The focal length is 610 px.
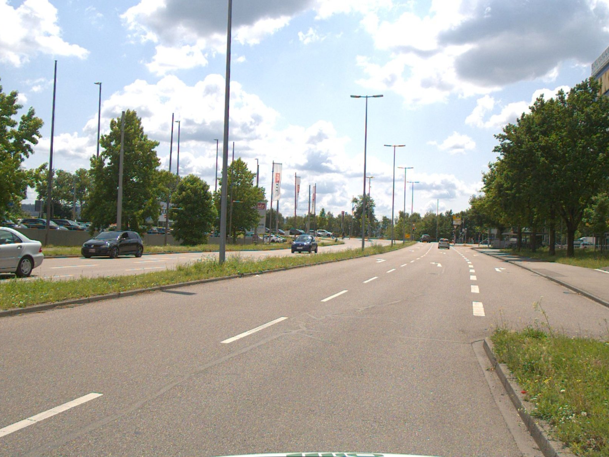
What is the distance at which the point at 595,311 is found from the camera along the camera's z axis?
48.9 ft

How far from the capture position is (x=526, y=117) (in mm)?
56040

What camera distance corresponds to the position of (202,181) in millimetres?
63361

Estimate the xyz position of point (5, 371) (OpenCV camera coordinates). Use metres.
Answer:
(-2.97, 1.35, 6.11)

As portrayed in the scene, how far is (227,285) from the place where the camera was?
16189 mm

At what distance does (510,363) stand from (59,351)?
205 inches

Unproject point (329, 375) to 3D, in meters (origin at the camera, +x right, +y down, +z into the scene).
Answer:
(0.27, 1.53, 6.73)

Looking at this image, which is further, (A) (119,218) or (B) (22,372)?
(A) (119,218)

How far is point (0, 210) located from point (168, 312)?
29.3 m

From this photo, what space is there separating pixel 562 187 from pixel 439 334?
51025mm

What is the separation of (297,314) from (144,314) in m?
2.88

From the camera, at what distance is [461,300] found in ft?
51.9

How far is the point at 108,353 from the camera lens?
24.0 feet

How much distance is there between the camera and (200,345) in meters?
8.09

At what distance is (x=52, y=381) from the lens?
5.91 meters

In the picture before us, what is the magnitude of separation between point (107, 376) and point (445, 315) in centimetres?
812

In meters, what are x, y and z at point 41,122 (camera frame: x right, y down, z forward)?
(-14.98, -5.76, 34.90)

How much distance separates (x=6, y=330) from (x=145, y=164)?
142 ft

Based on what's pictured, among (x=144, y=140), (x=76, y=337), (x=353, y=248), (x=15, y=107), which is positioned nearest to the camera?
(x=76, y=337)

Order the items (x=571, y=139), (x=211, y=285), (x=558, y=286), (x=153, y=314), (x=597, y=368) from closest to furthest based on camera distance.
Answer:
(x=597, y=368), (x=153, y=314), (x=211, y=285), (x=558, y=286), (x=571, y=139)

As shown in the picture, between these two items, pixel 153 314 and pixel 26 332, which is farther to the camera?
pixel 153 314

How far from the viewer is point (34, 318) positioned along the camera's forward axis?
9389 millimetres

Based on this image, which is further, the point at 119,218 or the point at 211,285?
the point at 119,218
